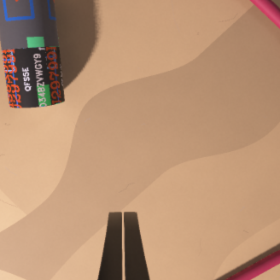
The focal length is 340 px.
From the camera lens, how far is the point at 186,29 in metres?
0.17

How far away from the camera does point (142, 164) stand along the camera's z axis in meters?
0.18

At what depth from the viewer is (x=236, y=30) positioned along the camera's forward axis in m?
0.17

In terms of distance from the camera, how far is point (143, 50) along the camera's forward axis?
0.17m

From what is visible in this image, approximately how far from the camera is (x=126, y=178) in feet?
0.61

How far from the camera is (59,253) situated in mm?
194

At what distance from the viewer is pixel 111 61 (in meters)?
0.17

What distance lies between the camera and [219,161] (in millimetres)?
187

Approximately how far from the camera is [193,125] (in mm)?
181
